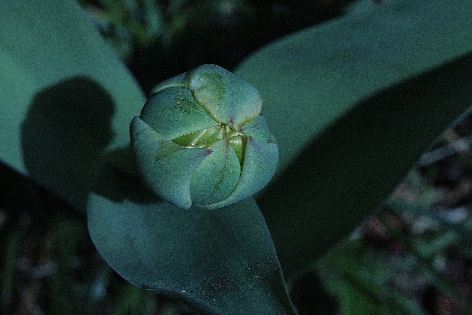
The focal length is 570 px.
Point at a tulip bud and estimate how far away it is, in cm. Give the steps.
Position in the image: (204, 140)
Edge pixels: (141, 111), (274, 171)
Size in pixels = √((274 - 141)² + (171 - 111)²) = 146 px
Physical size ≈ 3.2 cm
Depth = focal length · physical size / size in pixels = 570 · 3.2 / 146 = 12.5 cm
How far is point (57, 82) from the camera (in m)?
0.172
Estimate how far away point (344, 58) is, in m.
0.182
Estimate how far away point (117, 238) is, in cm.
15.0
